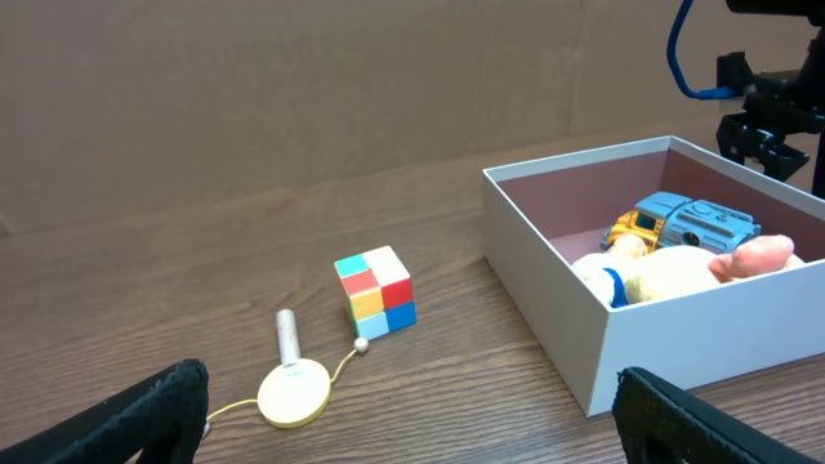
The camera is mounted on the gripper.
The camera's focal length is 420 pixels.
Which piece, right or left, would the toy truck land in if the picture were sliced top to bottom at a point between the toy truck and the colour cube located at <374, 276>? right
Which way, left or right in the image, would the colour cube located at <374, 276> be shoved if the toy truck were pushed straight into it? left
